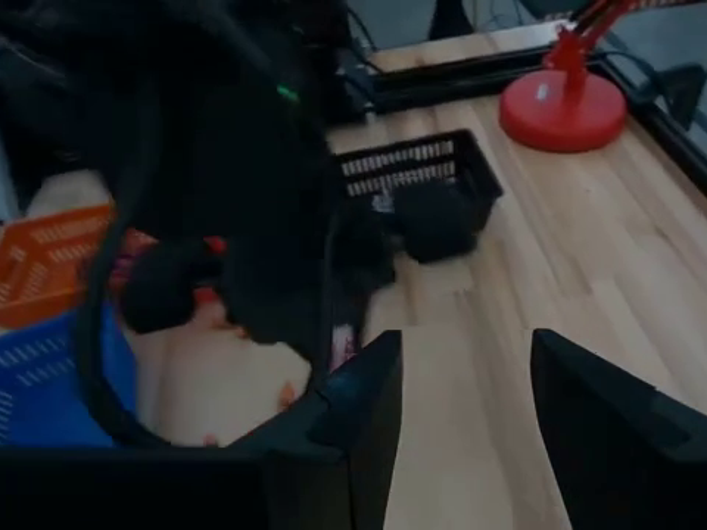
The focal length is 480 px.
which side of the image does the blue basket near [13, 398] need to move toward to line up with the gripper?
Right
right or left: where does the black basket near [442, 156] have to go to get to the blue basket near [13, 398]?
Left
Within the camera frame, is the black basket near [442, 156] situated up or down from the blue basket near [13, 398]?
Up
